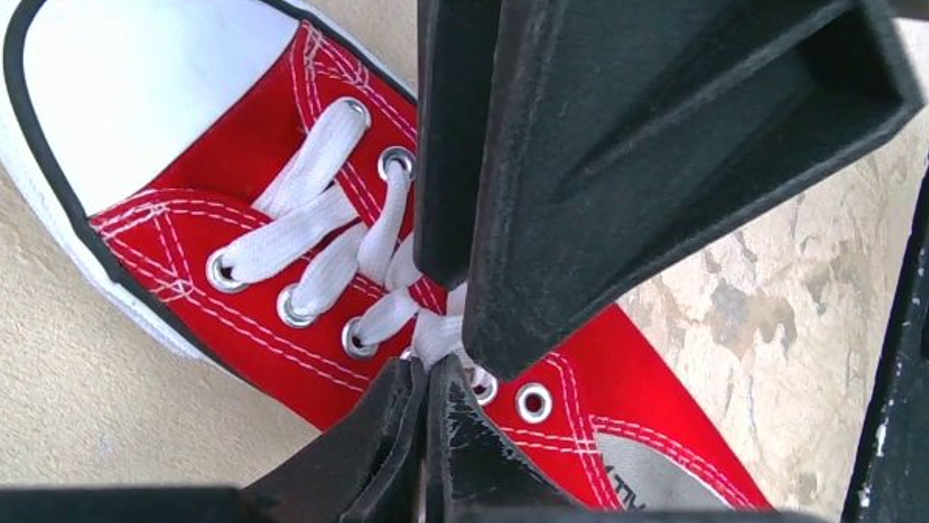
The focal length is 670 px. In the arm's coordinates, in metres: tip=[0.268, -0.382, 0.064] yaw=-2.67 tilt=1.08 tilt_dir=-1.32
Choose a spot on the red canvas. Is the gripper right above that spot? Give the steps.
Red canvas: pixel (665, 400)
Spot straight below the gripper: (428, 373)
Gap right in the image ~ 0.069 m
Gap up in the image ~ -0.006 m
Image right, in the arm's axes = (cos(yaw), sin(yaw)) = (cos(-2.67), sin(-2.67)) = (-0.891, -0.454)
Image up, in the arm's axes = (-sin(yaw), cos(yaw)) = (0.454, -0.891)
Move = gap right * image right + gap up * image up = 0.069 * (-0.891, -0.454) + (-0.006) * (0.454, -0.891) = (-0.064, -0.026) m
Target = tip + move = (0.268, -0.382) + (-0.064, -0.026) = (0.204, -0.408) m
Distance to move = sqrt((-0.064)**2 + (-0.026)**2) = 0.069 m
Lined up (within 0.02 m)? 0.069 >= 0.02, so no
